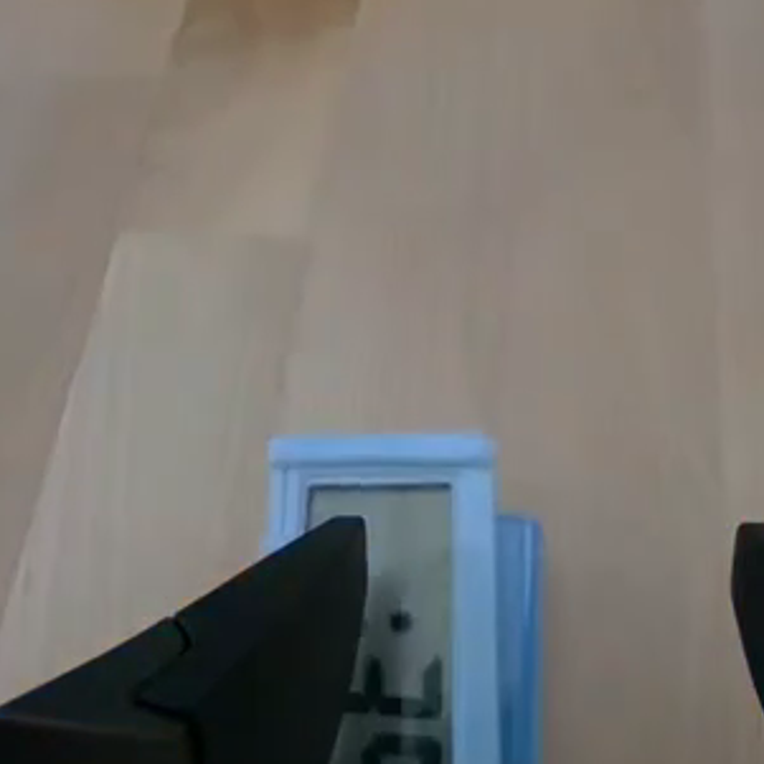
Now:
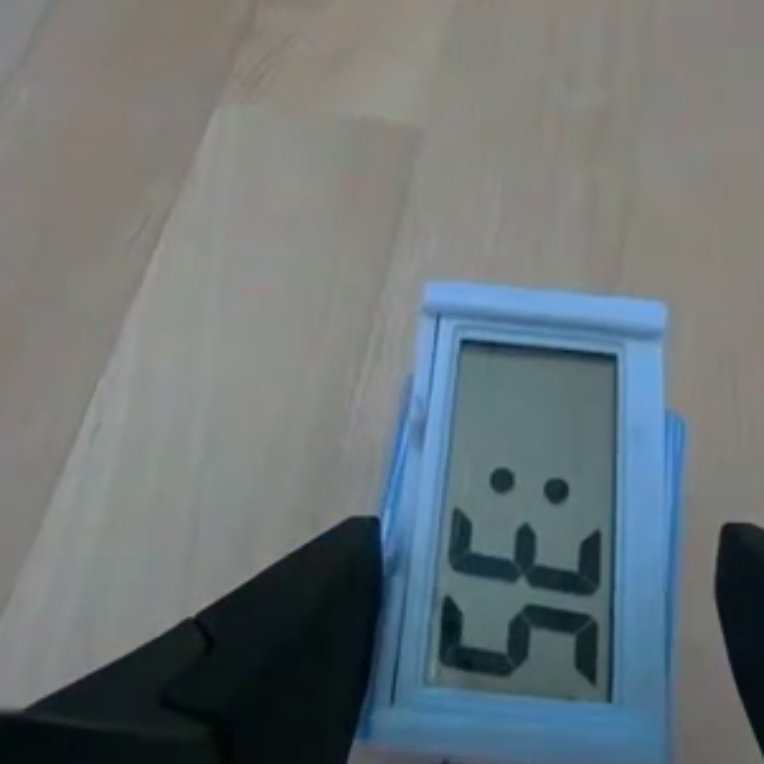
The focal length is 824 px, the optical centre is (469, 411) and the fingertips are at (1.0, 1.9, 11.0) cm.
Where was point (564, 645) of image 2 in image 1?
out of view
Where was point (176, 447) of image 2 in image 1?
[102, 583]
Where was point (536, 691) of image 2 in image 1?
out of view
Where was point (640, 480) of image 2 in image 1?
[473, 604]
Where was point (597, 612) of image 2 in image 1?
[440, 735]
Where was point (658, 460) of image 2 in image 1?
[489, 583]
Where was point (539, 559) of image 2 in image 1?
[386, 689]
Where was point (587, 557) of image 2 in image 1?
[430, 682]
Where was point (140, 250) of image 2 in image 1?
[57, 388]
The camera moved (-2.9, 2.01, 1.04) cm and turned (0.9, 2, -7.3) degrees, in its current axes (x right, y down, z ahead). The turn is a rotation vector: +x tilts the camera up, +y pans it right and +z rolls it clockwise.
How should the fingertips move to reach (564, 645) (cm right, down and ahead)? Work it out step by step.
In image 1: out of view, so can't triangulate
Depth ≈ 9.8 cm
Right of the camera = (x - centre x) * depth / focal length = (564 - 469) * 9.8 / 824 = 1.1 cm
Down from the camera = (y - centre y) * depth / focal length = (645 - 411) * 9.8 / 824 = 2.8 cm
From the fingertips = (right, down, depth) - fingertips = (1.1, 2.8, 9.8) - (1.0, 1.9, 11.0) = (0.1, 0.9, -1.2) cm
Between the fingers? yes
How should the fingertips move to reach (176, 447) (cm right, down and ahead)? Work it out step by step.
In image 1: (102, 583)
Lens distortion: small
With the camera's turn undone = (102, 583) rotated by (-0.9, -2, 7.3) degrees = (46, 549)
Parallax in x = 46 - 176 = -130 px
Pixels from centre = 46 - 469 = -423 px
Depth = (focal length * move right - pixels from centre * move ahead) / parallax = (824 * (-2.9) - (-423) * 1.04) / (-130) = (-2389.6 - (-439.92)) / (-130) = -1949.68 / (-130) = 15.0 cm
Right of the camera = (x - centre x) * depth / focal length = (176 - 469) * 15.0 / 824 = -5.3 cm
Down from the camera = (y - centre y) * depth / focal length = (447 - 411) * 15.0 / 824 = 0.7 cm
From the fingertips = (right, down, depth) - fingertips = (-5.3, 0.7, 15.0) - (1.0, 1.9, 11.0) = (-6.3, -1.2, 4.0) cm
Between the fingers? no
